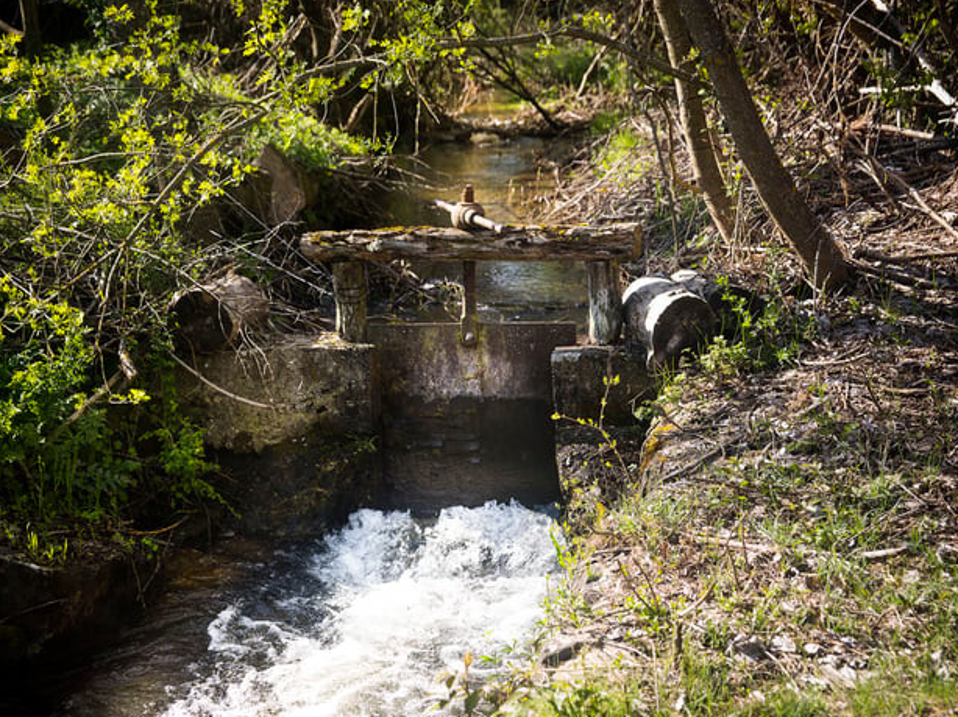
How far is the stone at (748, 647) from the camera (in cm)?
330.3
